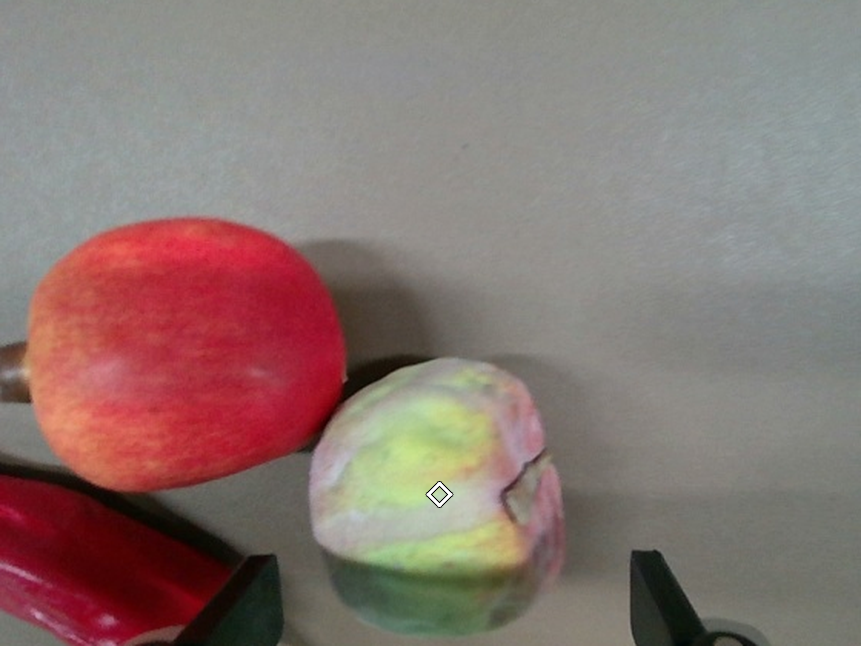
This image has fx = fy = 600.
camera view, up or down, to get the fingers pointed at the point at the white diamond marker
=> Up
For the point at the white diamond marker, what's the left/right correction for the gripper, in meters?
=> Left: 0.002 metres
